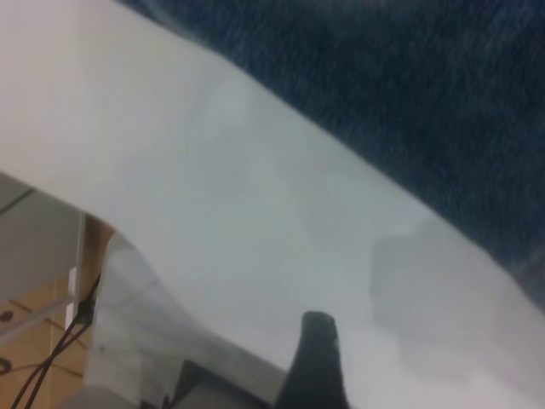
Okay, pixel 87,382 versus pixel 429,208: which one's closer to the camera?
pixel 429,208

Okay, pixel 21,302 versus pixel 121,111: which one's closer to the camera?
pixel 121,111

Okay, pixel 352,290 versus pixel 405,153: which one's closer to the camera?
pixel 405,153

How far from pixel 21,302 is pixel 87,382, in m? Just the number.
0.715

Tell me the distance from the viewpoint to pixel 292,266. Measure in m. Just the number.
0.195

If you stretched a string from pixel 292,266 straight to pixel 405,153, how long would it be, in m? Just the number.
0.061

